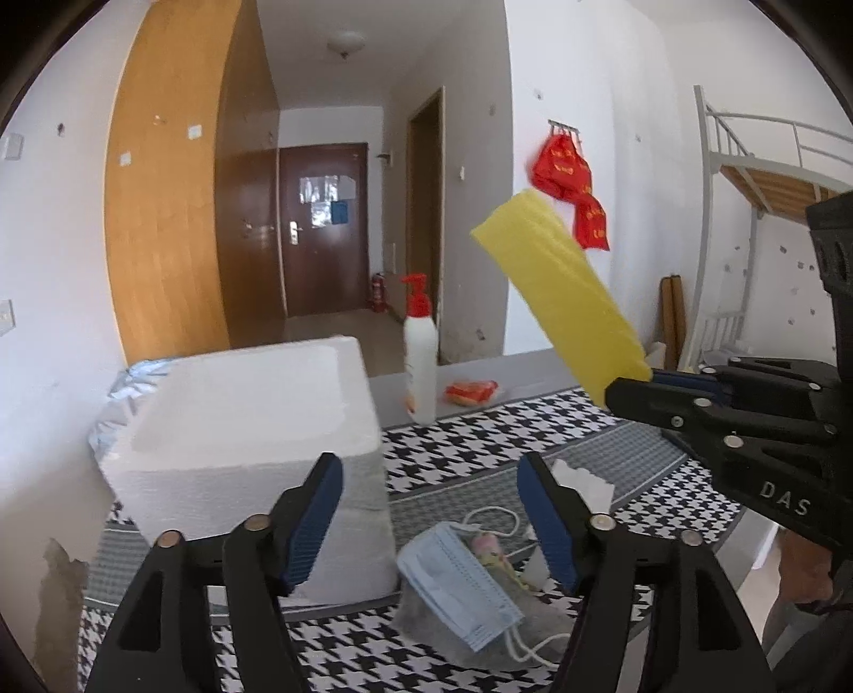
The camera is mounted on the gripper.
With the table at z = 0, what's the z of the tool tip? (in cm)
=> ~17.3 cm.
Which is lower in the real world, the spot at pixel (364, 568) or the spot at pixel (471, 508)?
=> The spot at pixel (471, 508).
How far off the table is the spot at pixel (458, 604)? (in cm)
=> ~6.0 cm.
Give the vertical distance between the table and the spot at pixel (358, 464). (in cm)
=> ~15.4 cm.
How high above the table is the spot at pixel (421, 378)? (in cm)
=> ~7.3 cm.
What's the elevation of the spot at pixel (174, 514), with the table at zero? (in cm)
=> ~12.9 cm.
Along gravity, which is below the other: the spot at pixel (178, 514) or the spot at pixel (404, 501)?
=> The spot at pixel (404, 501).
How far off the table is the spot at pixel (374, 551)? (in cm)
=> ~7.7 cm.
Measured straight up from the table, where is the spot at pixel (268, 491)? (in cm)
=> ~14.4 cm.
